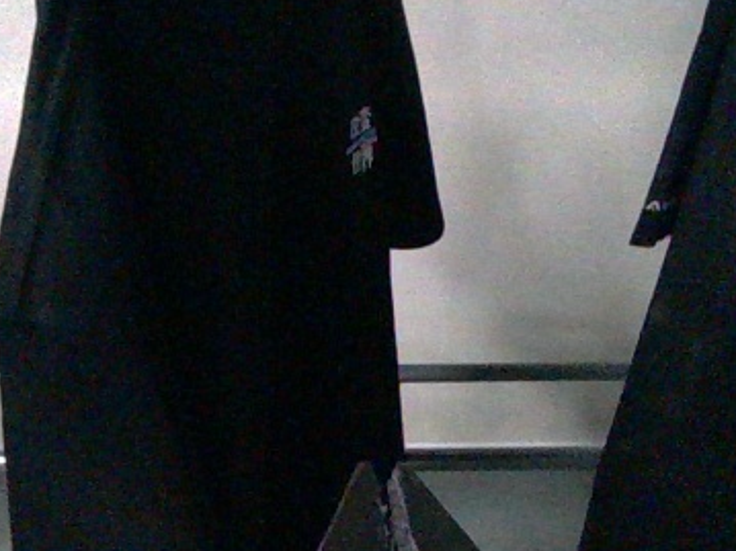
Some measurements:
If I'm looking through this camera, how far away is the spot at pixel (105, 101)? approx. 30.2cm
Camera distance of the spot at pixel (423, 146)? approx. 69.8cm
Camera-to-spot at pixel (107, 105) range? approx. 30.3cm
i need the depth for the spot at pixel (406, 482) approx. 9.3cm
Is the gap between the camera and the spot at pixel (31, 439) smaller than 47cm? yes
Can you tell how far the spot at pixel (156, 437) is from the camera? approx. 32.8cm
Guess how far the spot at pixel (162, 445) is from the lens. approx. 33.0cm
I'm wondering how far the spot at pixel (105, 101) is from the spot at pixel (31, 439). approx. 13.7cm
